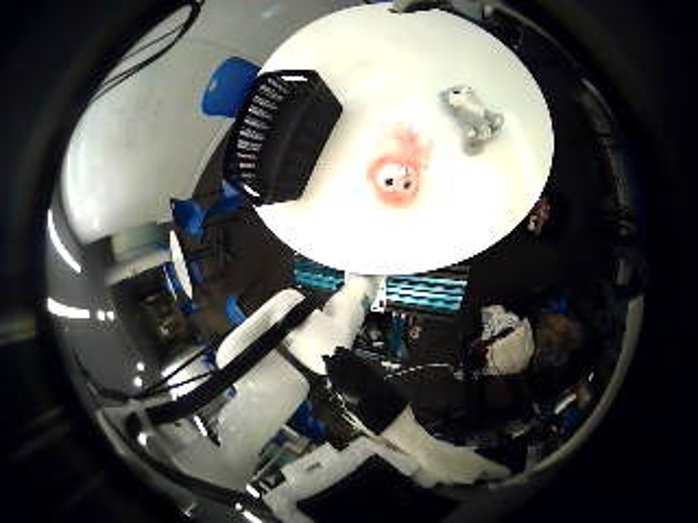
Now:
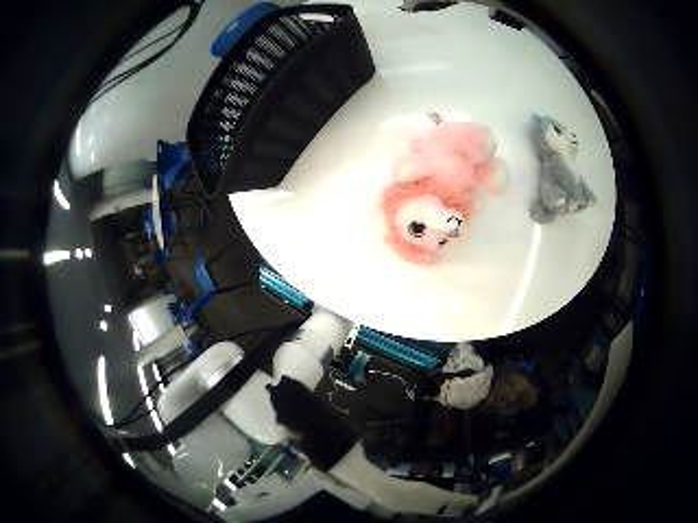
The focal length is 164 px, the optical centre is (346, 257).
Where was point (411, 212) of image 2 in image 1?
[383, 174]
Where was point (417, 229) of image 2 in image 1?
[389, 183]
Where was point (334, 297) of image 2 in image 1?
[354, 261]
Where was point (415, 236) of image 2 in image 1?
[389, 187]
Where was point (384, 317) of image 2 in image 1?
[398, 260]
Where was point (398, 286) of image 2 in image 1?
[398, 232]
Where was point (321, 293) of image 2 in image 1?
[343, 261]
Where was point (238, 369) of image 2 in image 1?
[298, 310]
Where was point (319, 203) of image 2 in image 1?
[331, 197]
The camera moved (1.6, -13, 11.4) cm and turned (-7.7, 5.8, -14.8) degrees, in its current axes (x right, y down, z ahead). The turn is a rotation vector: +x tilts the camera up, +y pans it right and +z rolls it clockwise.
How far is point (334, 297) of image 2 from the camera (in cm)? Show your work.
Match in image 1: (354, 261)
Lens distortion: small
With the camera's turn undone = (354, 261) rotated by (7.7, -5.8, 14.8) degrees = (339, 239)
Disparity in y = 239 - 297 = -58 px
Pixels from centre = 239 - 257 = -18 px
Depth = (focal length * move down - pixels from centre * move ahead) / disparity = (164 * (-13) - (-18) * 11.4) / (-58) = (-2132 - (-205.2)) / (-58) = -1926.8 / (-58) = 33.2 cm
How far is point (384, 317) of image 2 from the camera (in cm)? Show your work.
Match in image 1: (398, 260)
Lens distortion: small
With the camera's turn undone = (398, 260) rotated by (7.7, -5.8, 14.8) degrees = (381, 249)
Disparity in y = 249 - 317 = -68 px
Pixels from centre = 249 - 257 = -8 px
Depth = (focal length * move down - pixels from centre * move ahead) / disparity = (164 * (-13) - (-8) * 11.4) / (-68) = (-2132 - (-91.2)) / (-68) = -2040.8 / (-68) = 30.0 cm
